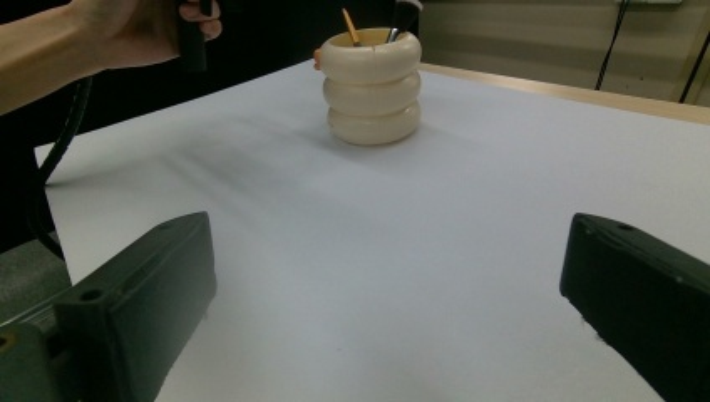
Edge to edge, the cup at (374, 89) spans 10 cm.
